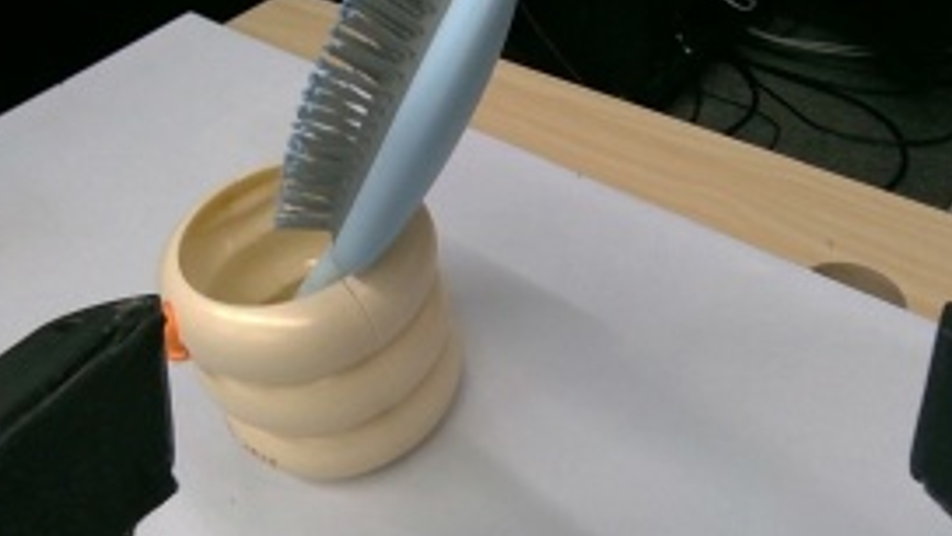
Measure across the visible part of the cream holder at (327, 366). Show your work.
True span ≈ 12.3 cm
Opposite edges: (273, 165), (342, 473)
Span in the image = √((342 − 273)² + (473 − 165)²) = 316 px
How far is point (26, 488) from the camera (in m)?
0.063
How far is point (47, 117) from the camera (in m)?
0.548
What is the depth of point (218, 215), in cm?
29.6
